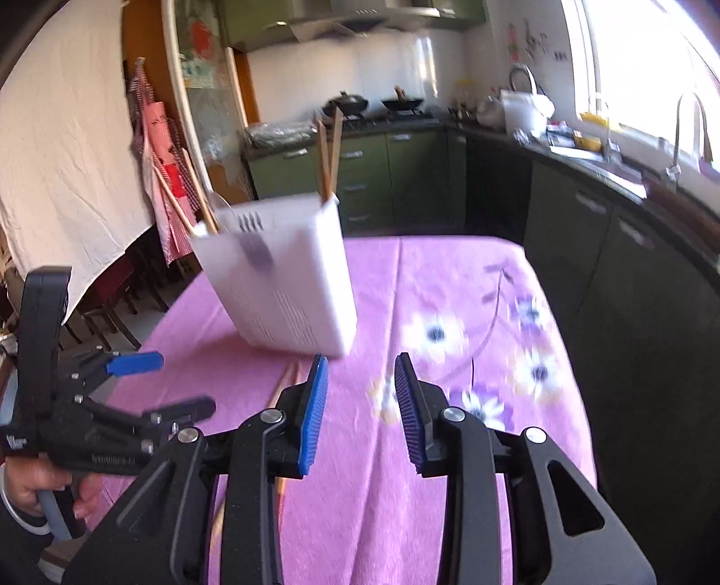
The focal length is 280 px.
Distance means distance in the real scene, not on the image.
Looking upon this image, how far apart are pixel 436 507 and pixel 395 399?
10.9 centimetres

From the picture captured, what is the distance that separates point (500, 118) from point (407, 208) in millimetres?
911

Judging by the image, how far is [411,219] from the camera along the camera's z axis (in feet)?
6.15

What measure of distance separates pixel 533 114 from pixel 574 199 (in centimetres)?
56.5

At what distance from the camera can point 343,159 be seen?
1.56 metres

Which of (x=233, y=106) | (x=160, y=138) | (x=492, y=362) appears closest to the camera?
(x=492, y=362)

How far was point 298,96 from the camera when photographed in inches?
65.74

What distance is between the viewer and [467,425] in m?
0.07

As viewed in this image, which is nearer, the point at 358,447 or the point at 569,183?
the point at 358,447

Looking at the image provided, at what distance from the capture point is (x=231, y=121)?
131.6 cm

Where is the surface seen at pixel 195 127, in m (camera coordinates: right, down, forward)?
(-0.753, -0.788, 0.944)

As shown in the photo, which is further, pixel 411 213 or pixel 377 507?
pixel 411 213

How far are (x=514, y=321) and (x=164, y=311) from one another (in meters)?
2.12

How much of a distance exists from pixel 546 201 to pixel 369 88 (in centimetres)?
166.1

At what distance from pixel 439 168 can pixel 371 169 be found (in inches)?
17.50

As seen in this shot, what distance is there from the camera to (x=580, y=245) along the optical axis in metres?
0.63

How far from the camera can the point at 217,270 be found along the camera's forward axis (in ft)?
0.79

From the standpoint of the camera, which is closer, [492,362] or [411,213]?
[492,362]

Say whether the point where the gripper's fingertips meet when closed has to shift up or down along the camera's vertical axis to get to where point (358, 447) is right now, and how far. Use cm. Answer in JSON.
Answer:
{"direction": "down", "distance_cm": 9.1}

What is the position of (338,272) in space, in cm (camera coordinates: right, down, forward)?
(-1.7, -2.2, 24.2)

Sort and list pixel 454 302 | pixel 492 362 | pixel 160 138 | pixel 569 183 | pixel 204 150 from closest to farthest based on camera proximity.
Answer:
pixel 492 362 < pixel 454 302 < pixel 569 183 < pixel 160 138 < pixel 204 150

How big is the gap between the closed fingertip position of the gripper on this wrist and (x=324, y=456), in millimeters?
131

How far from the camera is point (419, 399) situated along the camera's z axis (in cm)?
8.8

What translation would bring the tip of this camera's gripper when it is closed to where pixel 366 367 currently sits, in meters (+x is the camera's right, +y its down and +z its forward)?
(0.007, 0.036, 0.147)

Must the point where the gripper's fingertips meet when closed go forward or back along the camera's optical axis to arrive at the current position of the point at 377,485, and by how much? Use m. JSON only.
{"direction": "forward", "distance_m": 0.053}

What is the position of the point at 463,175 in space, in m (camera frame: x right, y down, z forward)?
(0.619, -0.708, 1.427)

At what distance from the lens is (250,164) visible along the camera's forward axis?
1516 mm
